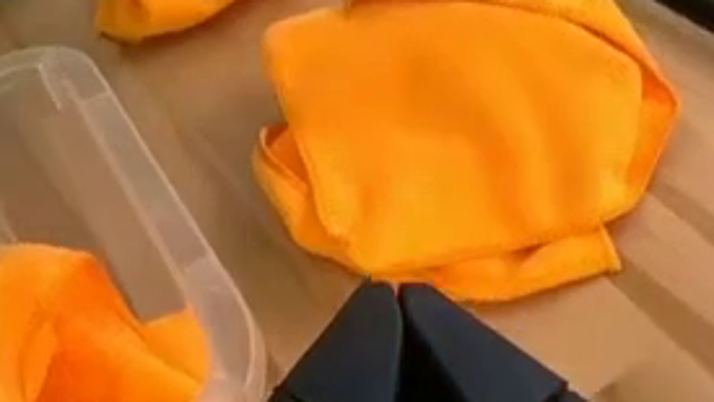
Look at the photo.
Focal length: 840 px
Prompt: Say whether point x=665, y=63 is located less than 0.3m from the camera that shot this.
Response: Nope

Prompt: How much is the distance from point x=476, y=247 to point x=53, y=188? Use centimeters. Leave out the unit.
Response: 17.8

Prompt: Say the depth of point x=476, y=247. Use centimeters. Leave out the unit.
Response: 36.8

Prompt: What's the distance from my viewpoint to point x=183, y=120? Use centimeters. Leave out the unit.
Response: 48.9

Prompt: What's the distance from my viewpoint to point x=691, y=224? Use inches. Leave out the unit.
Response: 14.5

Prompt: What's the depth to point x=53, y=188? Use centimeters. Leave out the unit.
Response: 33.3

